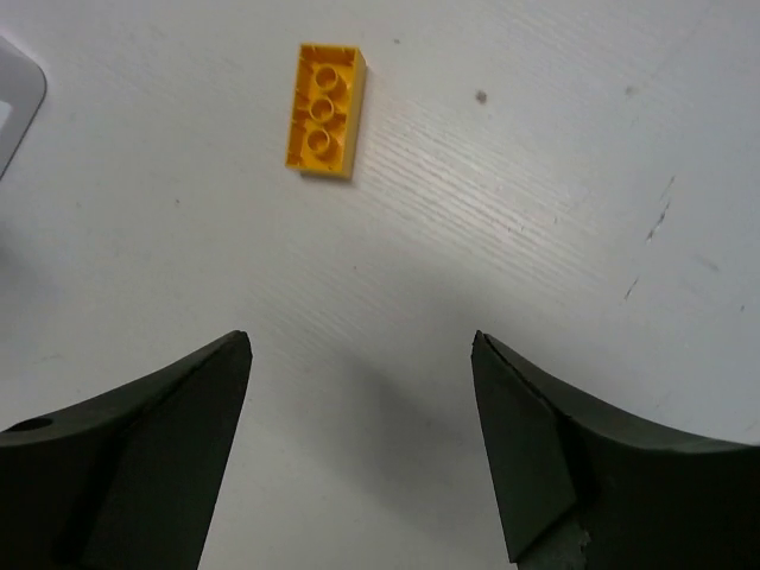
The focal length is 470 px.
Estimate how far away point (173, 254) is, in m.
0.286
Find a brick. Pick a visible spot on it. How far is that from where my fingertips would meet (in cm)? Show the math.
Where the fingertips would meet: at (360, 344), depth ≈ 14.9 cm
Brick: at (323, 111), depth ≈ 24.7 cm
Ahead = object depth - fingertip depth = 24.7 - 14.9 = 9.8 cm
Right of the fingertips ≈ -2.4 cm
Down from the fingertips ≈ -11.3 cm
Distance = √(ahead² + right² + down²) = √(9.8² + (-2.4)² + (-11.3)²) = 15.1 cm
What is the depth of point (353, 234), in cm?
26.5
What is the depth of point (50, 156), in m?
0.297
